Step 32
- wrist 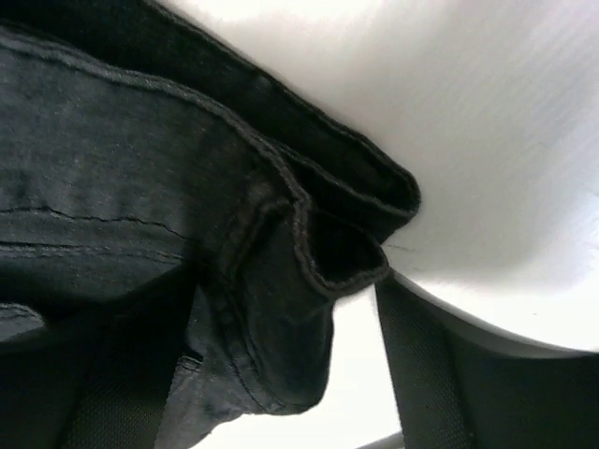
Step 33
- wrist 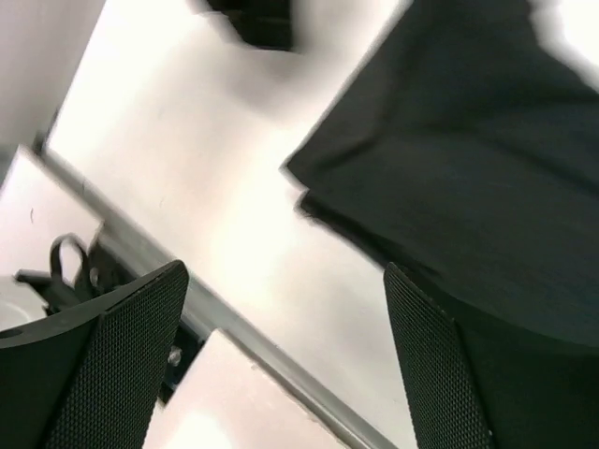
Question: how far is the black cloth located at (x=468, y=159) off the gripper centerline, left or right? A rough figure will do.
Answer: 0.14 m to the right

